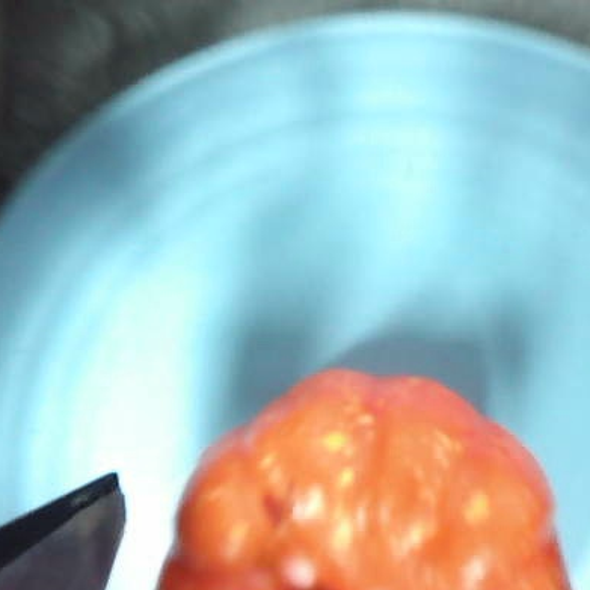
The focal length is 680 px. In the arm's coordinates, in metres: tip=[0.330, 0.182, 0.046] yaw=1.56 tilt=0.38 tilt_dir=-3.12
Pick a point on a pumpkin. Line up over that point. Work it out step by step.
Pumpkin: pixel (377, 559)
Where the gripper would land: (364, 491)
Gap right in the picture: about 0.002 m
Gap up in the picture: about -0.007 m
Picture right, in the arm's axes = (cos(yaw), sin(yaw)) = (cos(1.56), sin(1.56)) = (0.011, 1.000)
Picture up, in the arm's axes = (-sin(yaw), cos(yaw)) = (-1.000, 0.011)
Move = gap right * picture right + gap up * picture up = 0.002 * (0.011, 1.000) + (-0.007) * (-1.000, 0.011) = (0.007, 0.002) m
New position = tip + move = (0.330, 0.182) + (0.007, 0.002) = (0.337, 0.184) m
Distance to move = sqrt(0.007^2 + 0.002^2) = 0.007 m
Lined up to begin with (within 0.02 m)? 0.007 < 0.02, so yes
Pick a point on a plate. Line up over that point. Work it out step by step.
Plate: pixel (353, 196)
Where the gripper would land: (364, 491)
Gap right in the picture: about -0.004 m
Gap up in the picture: about 0.065 m
Picture right, in the arm's axes = (cos(yaw), sin(yaw)) = (cos(1.56), sin(1.56)) = (0.011, 1.000)
Picture up, in the arm's axes = (-sin(yaw), cos(yaw)) = (-1.000, 0.011)
Move = gap right * picture right + gap up * picture up = -0.004 * (0.011, 1.000) + 0.065 * (-1.000, 0.011) = (-0.065, -0.003) m
New position = tip + move = (0.330, 0.182) + (-0.065, -0.003) = (0.265, 0.179) m
Distance to move = sqrt((-0.065)^2 + (-0.003)^2) = 0.065 m
Lined up to begin with (within 0.02 m)? 0.065 >= 0.02, so no
